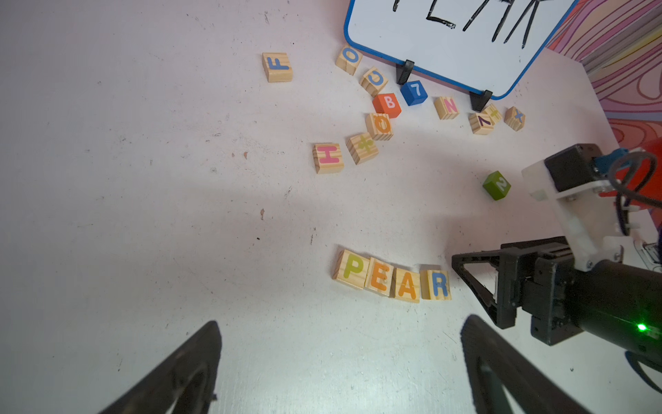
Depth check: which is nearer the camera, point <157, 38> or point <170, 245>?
point <170, 245>

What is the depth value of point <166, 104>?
~23.6cm

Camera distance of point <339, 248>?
~24.9cm

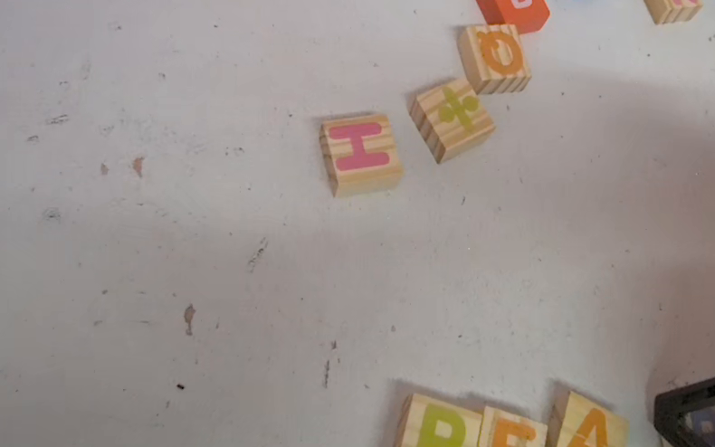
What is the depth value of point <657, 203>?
~30.2cm

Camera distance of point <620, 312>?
~27.7cm

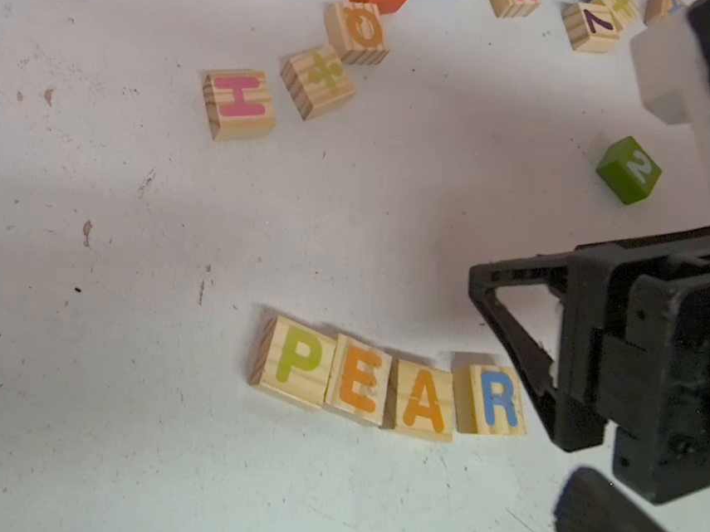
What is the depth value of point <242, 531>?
~23.2cm

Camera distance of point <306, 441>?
~25.4cm

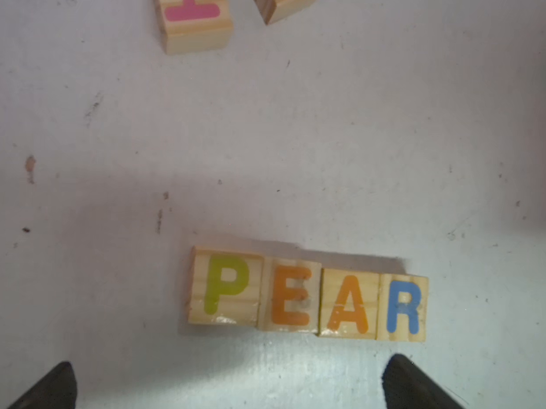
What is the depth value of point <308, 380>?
~14.9cm

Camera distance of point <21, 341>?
~10.0cm

